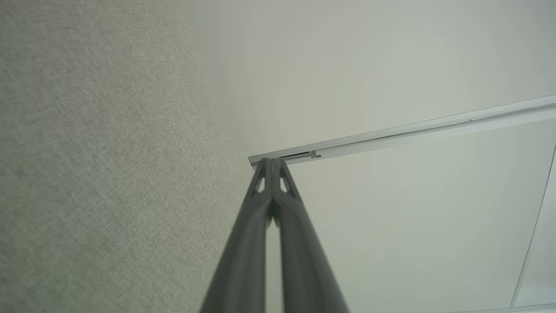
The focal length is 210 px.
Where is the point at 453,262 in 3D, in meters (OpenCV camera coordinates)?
(0.775, 0.493, 0.898)

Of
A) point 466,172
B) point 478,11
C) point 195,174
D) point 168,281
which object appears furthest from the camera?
point 466,172

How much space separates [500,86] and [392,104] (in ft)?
1.03

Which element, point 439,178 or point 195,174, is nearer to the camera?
point 195,174

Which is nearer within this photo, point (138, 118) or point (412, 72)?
point (138, 118)

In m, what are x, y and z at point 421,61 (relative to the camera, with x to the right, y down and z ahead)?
(0.412, -0.253, 0.595)

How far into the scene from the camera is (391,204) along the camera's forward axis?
81.0 centimetres

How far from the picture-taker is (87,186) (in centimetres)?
13.6

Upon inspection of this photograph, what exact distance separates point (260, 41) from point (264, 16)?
0.06 m

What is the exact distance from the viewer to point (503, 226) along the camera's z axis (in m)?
0.79

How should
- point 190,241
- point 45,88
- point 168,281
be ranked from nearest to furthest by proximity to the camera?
point 45,88, point 168,281, point 190,241

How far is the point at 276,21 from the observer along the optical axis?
0.59m

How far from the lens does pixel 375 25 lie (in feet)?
1.87

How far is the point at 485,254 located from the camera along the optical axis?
862 mm

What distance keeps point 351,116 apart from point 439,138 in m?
0.30

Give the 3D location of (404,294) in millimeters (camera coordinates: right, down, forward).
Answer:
(609, 690, 982)

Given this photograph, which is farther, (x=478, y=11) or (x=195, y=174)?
(x=478, y=11)

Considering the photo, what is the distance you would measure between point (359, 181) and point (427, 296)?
718 mm

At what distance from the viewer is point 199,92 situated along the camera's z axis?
0.30 m

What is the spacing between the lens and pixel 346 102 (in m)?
0.67

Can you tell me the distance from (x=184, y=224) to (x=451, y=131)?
2.627 ft

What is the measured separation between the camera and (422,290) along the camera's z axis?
955 mm

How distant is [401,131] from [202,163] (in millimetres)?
658
